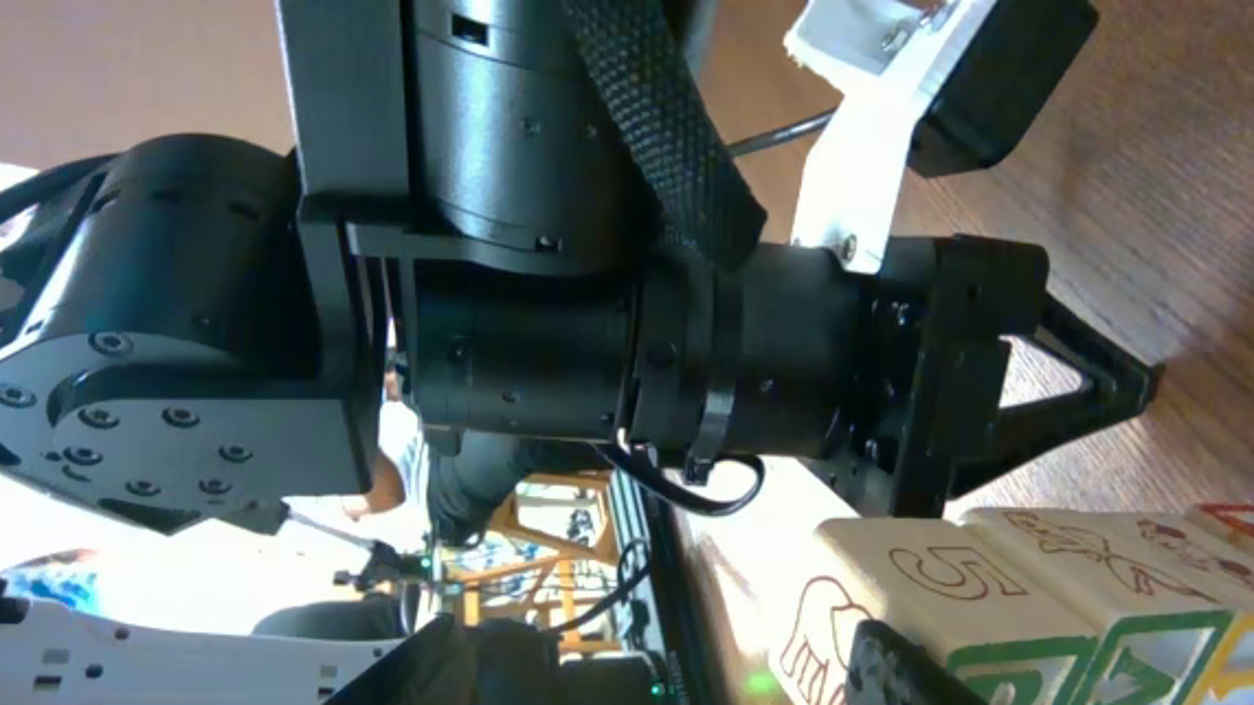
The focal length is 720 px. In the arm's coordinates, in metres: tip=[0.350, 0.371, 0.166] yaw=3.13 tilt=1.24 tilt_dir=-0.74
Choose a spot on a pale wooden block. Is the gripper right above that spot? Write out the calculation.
Pale wooden block: pixel (1156, 618)
Where the gripper would land: (824, 648)
Error right in the picture ≈ 0.024 m
Error up in the picture ≈ 0.005 m
Picture right, in the arm's axes = (cos(yaw), sin(yaw)) = (cos(3.13), sin(3.13)) = (-1.000, 0.012)
Picture up, in the arm's axes = (-sin(yaw), cos(yaw)) = (-0.012, -1.000)
Move = error right * picture right + error up * picture up = 0.024 * (-1.000, 0.012) + 0.005 * (-0.012, -1.000) = (-0.024, -0.005) m
New position = tip + move = (0.350, 0.371) + (-0.024, -0.005) = (0.326, 0.366) m
Distance to move = sqrt((-0.024)^2 + (-0.005)^2) = 0.025 m
Lined up (within 0.02 m)? 0.025 >= 0.02, so no
